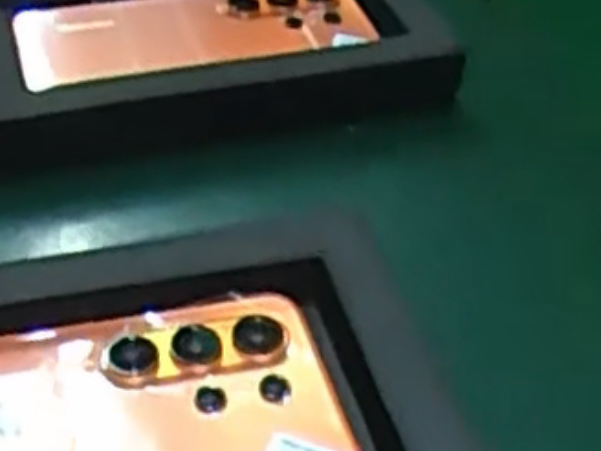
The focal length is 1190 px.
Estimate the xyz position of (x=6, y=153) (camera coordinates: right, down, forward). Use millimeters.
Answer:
(-124, -30, 493)

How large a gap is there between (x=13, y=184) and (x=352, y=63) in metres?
0.160

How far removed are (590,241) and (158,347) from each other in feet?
3.332

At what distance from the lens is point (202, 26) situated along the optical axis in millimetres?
573

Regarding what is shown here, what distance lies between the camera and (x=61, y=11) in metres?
0.562

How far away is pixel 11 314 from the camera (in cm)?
37.3

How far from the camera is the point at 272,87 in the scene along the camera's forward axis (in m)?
0.531

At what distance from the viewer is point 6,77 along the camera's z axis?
508 mm

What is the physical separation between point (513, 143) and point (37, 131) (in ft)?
2.803

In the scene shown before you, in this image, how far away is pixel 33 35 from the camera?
55.9cm

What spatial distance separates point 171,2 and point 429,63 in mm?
133

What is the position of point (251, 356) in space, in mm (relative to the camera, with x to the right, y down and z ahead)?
(-15, 40, 372)

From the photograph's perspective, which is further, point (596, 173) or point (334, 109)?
point (596, 173)

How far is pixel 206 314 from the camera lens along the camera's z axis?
0.381m

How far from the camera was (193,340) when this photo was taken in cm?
37.6

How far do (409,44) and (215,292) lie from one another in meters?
0.202

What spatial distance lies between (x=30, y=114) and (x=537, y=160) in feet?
2.809

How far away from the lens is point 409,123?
0.552 metres

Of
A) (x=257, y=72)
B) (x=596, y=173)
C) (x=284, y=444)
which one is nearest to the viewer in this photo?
(x=284, y=444)

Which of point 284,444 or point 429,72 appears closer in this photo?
point 284,444

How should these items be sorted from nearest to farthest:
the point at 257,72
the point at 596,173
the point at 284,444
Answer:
the point at 284,444, the point at 257,72, the point at 596,173

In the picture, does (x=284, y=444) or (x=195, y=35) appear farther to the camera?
(x=195, y=35)

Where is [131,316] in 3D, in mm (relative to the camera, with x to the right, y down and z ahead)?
(-54, 29, 376)
